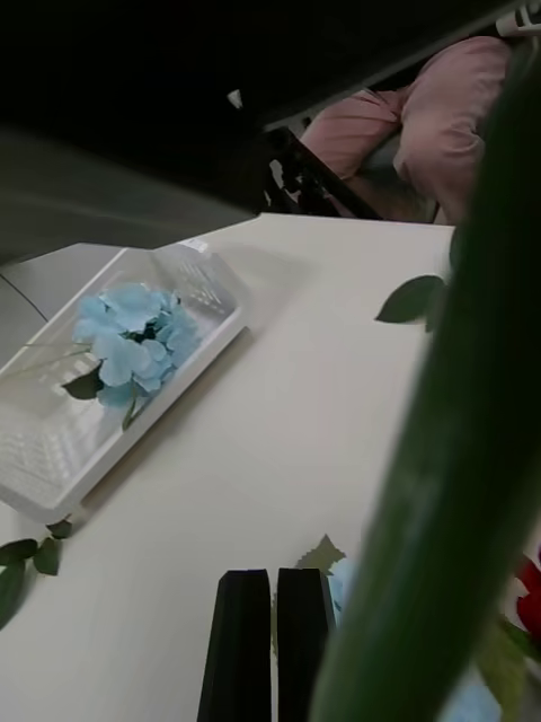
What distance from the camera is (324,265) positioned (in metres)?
0.57

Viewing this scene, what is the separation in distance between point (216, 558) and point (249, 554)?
3.5 cm

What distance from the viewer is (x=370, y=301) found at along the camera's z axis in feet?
1.59

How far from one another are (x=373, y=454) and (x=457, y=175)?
832 millimetres

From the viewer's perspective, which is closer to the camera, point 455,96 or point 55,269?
point 455,96

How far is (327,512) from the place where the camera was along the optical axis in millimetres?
356

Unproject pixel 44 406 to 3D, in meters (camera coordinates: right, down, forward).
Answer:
(-0.349, 0.070, 0.699)

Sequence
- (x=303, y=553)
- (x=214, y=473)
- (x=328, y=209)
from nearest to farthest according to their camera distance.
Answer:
(x=303, y=553) < (x=214, y=473) < (x=328, y=209)

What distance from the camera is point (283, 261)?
638 millimetres

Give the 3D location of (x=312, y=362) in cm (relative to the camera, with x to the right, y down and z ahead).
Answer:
(5.1, 0.0, 47.4)

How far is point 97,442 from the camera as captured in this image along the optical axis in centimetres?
59.6

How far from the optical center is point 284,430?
43.7 centimetres

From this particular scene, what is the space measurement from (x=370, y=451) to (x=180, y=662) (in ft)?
0.74

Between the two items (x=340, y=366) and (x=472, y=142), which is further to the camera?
(x=472, y=142)

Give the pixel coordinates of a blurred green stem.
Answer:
(450, 474)

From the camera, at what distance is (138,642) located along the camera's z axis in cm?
37.7

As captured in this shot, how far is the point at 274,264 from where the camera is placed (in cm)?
64.6

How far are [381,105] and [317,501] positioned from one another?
121.7 cm
